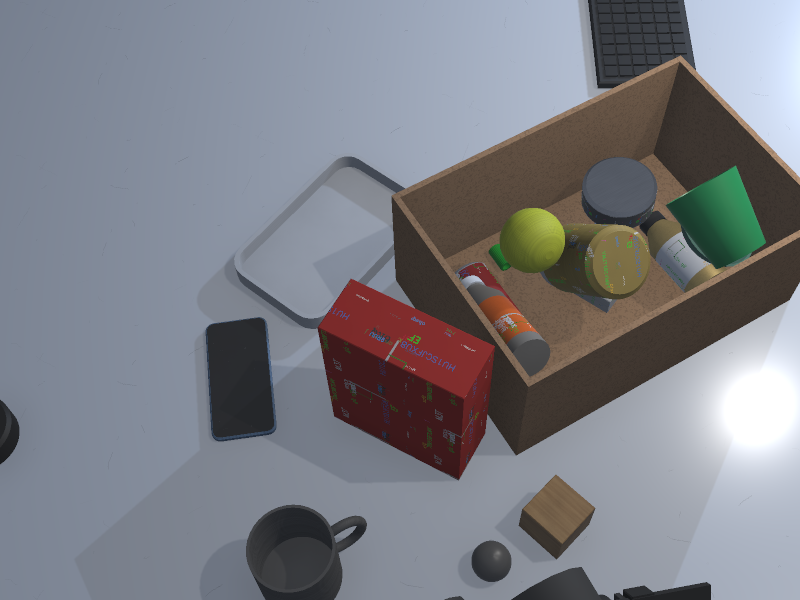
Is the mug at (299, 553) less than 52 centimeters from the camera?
no

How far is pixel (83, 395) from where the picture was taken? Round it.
120 centimeters

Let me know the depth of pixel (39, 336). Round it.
124 centimeters

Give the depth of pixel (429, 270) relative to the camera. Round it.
112 centimeters

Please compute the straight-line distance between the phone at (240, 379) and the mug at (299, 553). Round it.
21 centimeters

